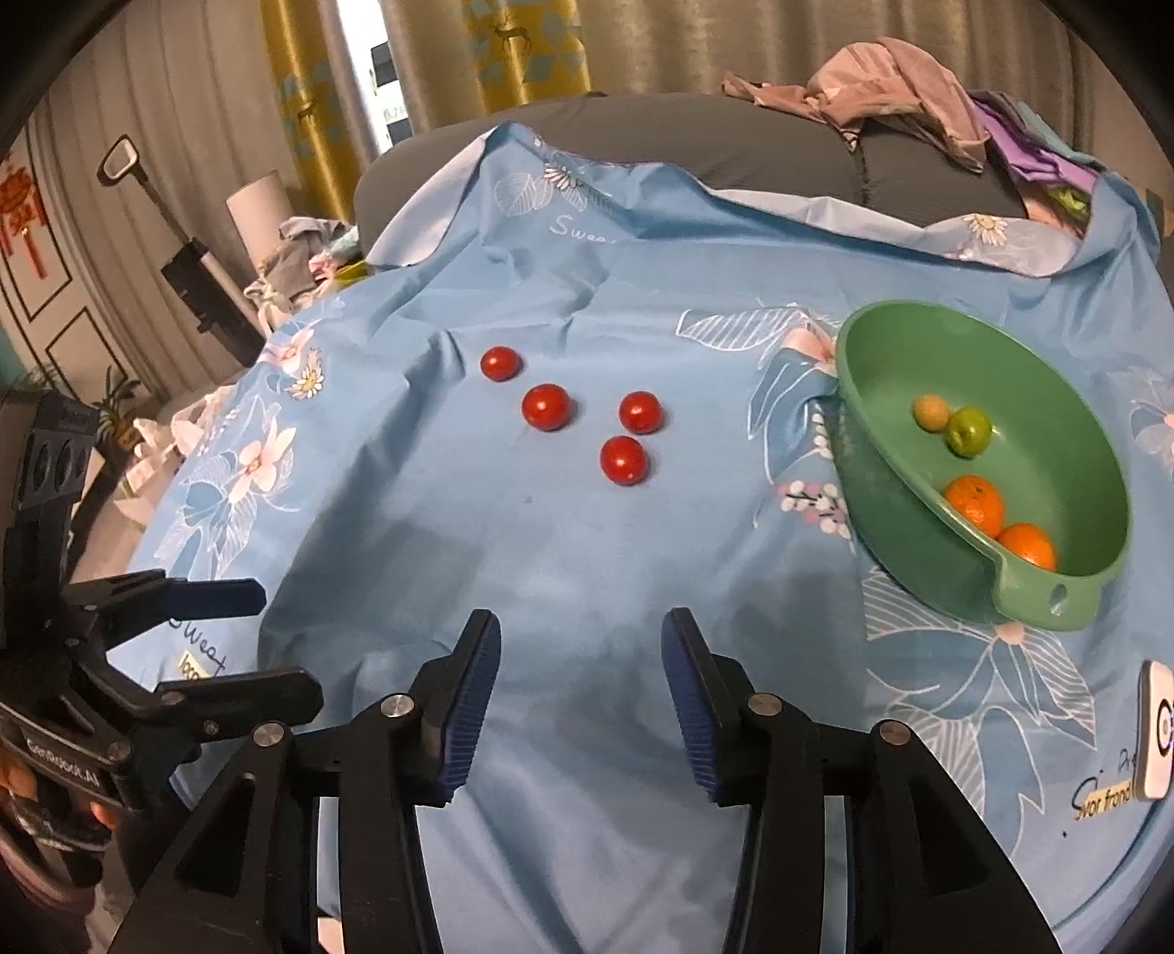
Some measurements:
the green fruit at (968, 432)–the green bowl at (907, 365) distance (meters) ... 0.06
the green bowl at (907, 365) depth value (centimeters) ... 23
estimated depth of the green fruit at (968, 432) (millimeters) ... 208
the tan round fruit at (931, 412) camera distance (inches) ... 9
